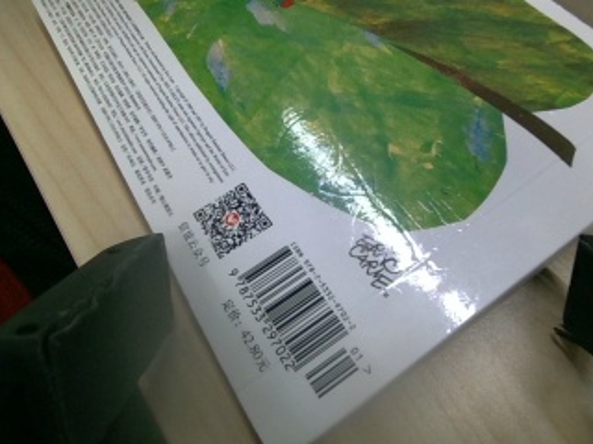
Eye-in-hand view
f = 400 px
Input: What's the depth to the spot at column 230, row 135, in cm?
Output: That's 11.9 cm.
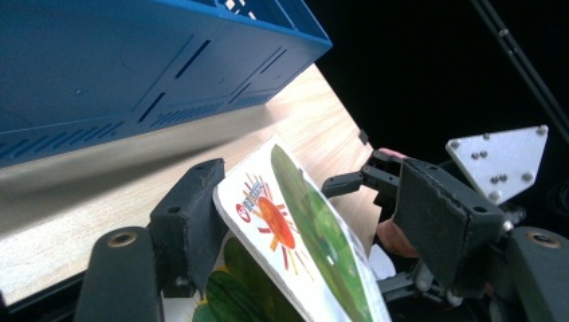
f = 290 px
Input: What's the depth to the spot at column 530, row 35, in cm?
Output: That's 91.0 cm.
